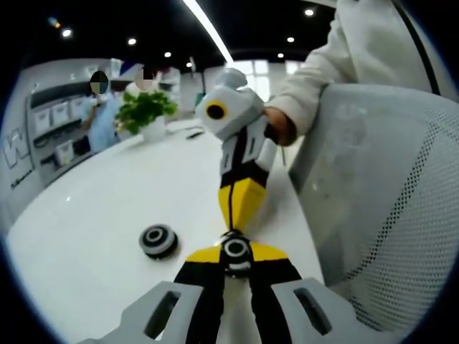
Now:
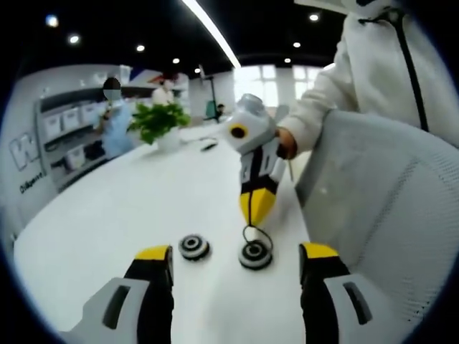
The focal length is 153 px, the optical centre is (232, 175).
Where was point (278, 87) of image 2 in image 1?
[270, 82]
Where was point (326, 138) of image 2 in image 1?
[324, 117]
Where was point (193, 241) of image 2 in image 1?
[157, 233]
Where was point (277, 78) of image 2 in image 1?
[270, 73]
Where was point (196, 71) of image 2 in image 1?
[188, 65]
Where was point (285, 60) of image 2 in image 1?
[278, 55]
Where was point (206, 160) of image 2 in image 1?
[191, 149]
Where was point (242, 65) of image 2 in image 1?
[234, 60]
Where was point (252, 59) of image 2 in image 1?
[245, 54]
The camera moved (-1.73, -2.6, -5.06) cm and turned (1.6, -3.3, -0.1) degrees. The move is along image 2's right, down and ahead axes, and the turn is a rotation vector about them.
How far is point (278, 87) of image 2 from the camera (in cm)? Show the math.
Match in image 1: (270, 82)
Lens distortion: too large to triangulate
Estimated depth ≈ 410.0 cm
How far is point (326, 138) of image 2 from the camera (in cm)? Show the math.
Match in image 1: (324, 117)
Lens distortion: too large to triangulate
Estimated depth ≈ 26.1 cm
